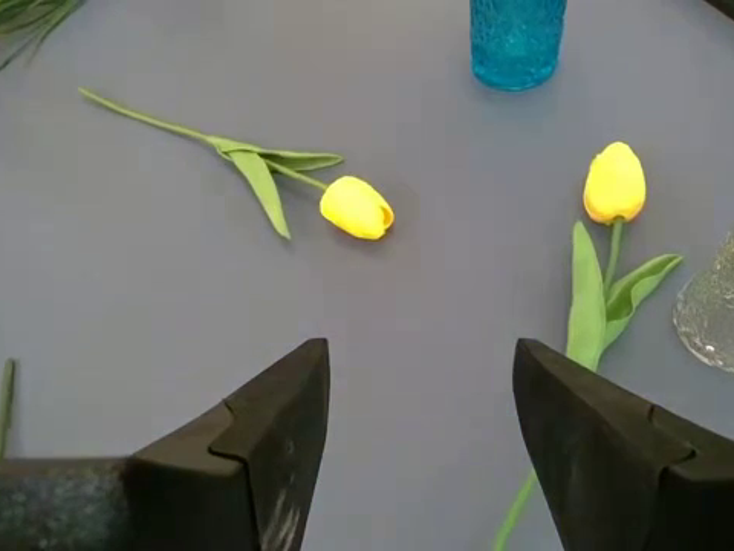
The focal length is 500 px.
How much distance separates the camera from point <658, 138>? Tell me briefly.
Looking through the camera, point <658, 138> is about 12.4 in away.
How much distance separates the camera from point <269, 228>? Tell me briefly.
Looking through the camera, point <269, 228> is about 13.5 in away.
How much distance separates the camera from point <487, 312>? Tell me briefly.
Looking through the camera, point <487, 312> is about 11.1 in away.
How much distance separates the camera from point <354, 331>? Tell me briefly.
Looking through the camera, point <354, 331> is about 11.6 in away.
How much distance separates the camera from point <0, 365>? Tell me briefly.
Looking through the camera, point <0, 365> is about 13.1 in away.
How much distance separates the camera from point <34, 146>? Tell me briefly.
Looking through the camera, point <34, 146> is about 17.1 in away.
